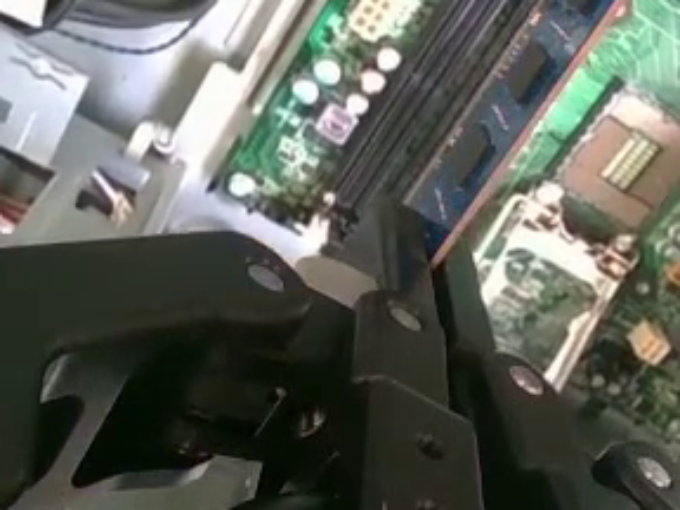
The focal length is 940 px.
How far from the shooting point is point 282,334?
0.356ft

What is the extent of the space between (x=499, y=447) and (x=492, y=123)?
6.5 cm

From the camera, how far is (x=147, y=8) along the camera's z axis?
309 millimetres

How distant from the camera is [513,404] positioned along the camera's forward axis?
0.113 meters

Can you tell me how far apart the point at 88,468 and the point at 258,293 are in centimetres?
2.7

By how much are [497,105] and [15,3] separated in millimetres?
190

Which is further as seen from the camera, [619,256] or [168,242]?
[619,256]

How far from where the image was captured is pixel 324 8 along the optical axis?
0.994 ft

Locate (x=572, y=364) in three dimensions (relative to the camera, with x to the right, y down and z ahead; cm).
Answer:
(8.6, 4.0, 33.9)

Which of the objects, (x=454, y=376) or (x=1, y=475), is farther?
(x=454, y=376)

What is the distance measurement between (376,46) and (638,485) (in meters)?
0.218

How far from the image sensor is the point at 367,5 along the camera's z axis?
0.293 meters

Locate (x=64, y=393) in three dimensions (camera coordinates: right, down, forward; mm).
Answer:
(-25, 13, 87)

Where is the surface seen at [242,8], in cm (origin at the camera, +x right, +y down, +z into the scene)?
(-3.3, -8.3, 31.7)

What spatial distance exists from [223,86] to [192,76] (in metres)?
0.016

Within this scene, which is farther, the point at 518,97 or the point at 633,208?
the point at 633,208

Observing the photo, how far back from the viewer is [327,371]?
0.110 metres

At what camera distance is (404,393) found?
0.099m

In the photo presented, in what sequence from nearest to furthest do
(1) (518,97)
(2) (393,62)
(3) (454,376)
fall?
(3) (454,376) < (1) (518,97) < (2) (393,62)

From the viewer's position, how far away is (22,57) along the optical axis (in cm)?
26.8

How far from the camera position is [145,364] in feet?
0.311

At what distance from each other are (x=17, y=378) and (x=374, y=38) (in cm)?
23.6

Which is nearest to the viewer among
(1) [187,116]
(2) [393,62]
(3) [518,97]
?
(3) [518,97]
